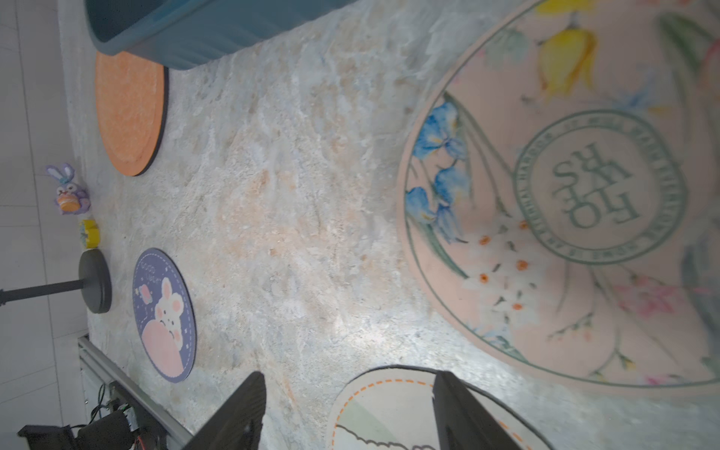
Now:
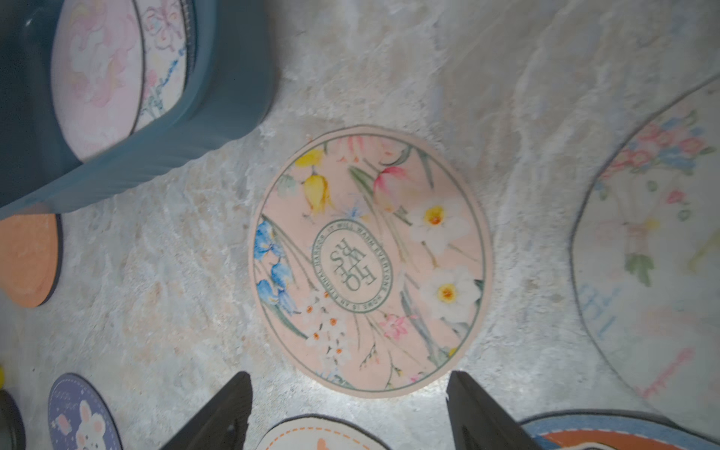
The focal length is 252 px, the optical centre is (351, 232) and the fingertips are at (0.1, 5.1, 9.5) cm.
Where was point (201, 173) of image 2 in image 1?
[358, 28]
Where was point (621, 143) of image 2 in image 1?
out of view
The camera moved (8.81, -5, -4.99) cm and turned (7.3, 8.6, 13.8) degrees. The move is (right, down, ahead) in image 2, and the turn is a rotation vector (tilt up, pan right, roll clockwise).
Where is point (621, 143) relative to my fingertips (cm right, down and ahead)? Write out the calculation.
In image 1: out of view, so can't triangulate
Estimated depth ≈ 12.9 cm
Right of the camera ≈ 13.9 cm
Down from the camera ≈ -4.3 cm
Offset = (right, down, depth) − fingertips = (13.9, -4.3, 12.9) − (0.1, 5.1, 9.5) = (13.8, -9.4, 3.4) cm
Would the fingertips close on that exact spot? no
